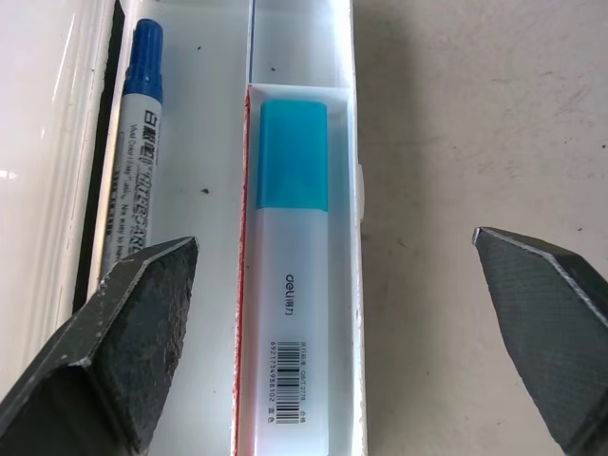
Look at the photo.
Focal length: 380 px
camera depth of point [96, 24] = 12.5 cm
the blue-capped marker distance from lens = 11.5 cm
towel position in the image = no towel visible
